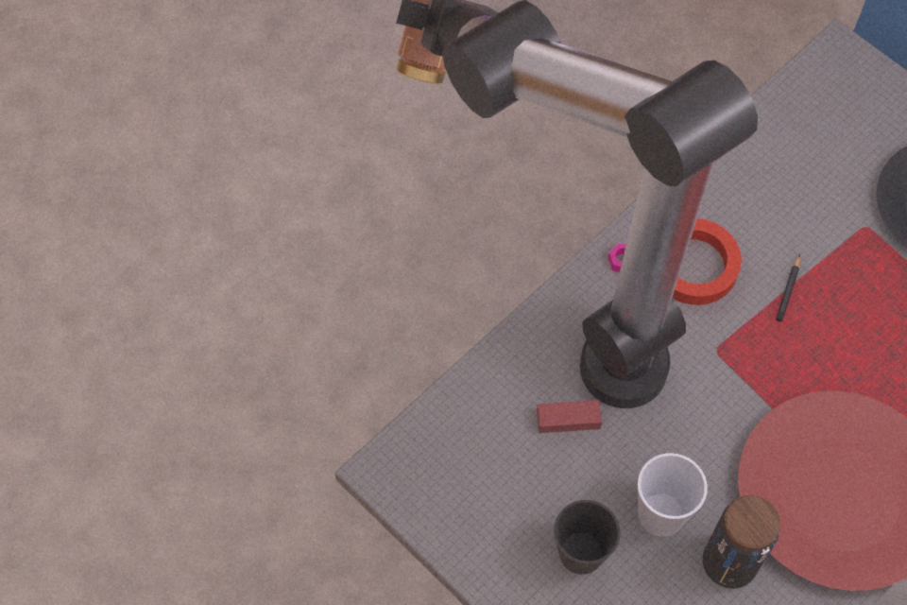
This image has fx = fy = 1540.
**Question:** Does the cup at [586, 535] or pixel [896, 596] sit farther from the camera? Use a full sentence.
**Answer:** Of the two, the cup at [586, 535] and pixel [896, 596], the farther is pixel [896, 596].

**Question:** Between the cup at [586, 535] and the jar at [741, 542], how far is it? No need to be exact. Use a full sentence.
**Answer:** The vector from the jar at [741, 542] to the cup at [586, 535] has a length of 0.2 meters.

**Question:** Compare the depth of the pencil at [788, 290] and pixel [67, 558]; which is closer to the camera? Use a full sentence.
**Answer:** Between the pencil at [788, 290] and pixel [67, 558], the one closer to the camera is the pencil at [788, 290].

**Question:** I want to know how far the jar at [741, 542] is from the camera. No need to be exact. Use a full sentence.
**Answer:** The jar at [741, 542] lies at roughly 1.6 meters from the camera.

**Question:** Find the distance between pixel [643, 287] and pixel [895, 554]. No need to be exact. Use a full sentence.
**Answer:** Pixel [895, 554] lies at a distance from pixel [643, 287] of about 0.5 meters.

**Question:** Pixel [422, 234] and pixel [895, 554]: which is further from the camera? Use a full sentence.
**Answer:** From the camera's viewpoint, the farther of pixel [422, 234] and pixel [895, 554] is pixel [422, 234].

